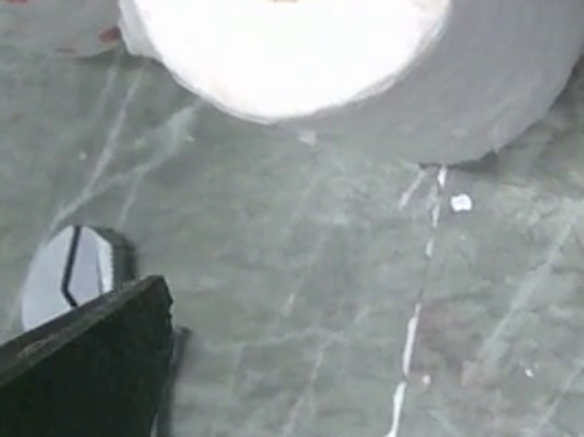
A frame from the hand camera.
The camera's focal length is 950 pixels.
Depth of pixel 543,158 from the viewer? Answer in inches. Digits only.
12.0
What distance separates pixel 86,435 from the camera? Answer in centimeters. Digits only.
12.6
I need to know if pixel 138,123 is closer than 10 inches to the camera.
no
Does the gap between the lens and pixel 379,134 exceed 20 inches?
no
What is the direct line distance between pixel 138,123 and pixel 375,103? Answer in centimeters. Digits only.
18.2
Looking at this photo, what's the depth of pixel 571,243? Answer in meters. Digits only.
0.298
